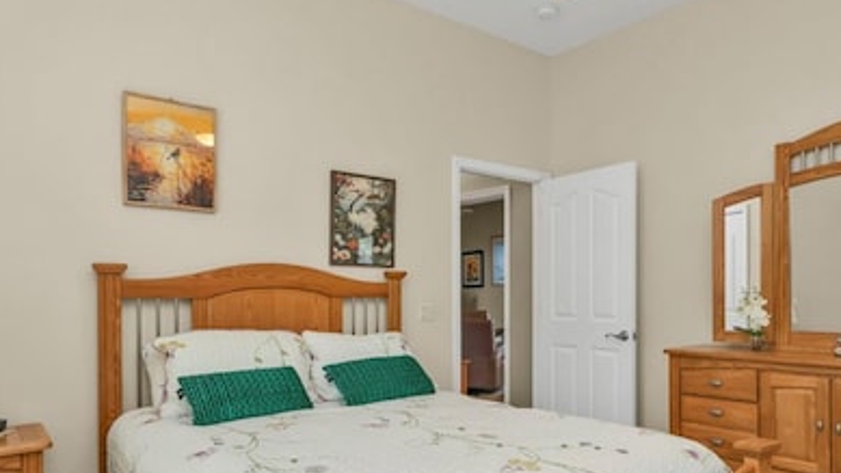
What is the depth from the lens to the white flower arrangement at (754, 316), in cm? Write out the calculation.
Edges: (751, 288), (751, 337)
True size across the view ≈ 25.6 cm
Size in pixels = 337 - 288 = 49 px
Focal length ≈ 630 px
Distance from the camera = focal length × true size / size in pixels = 630 × 25.6 / 49 = 329.1 cm
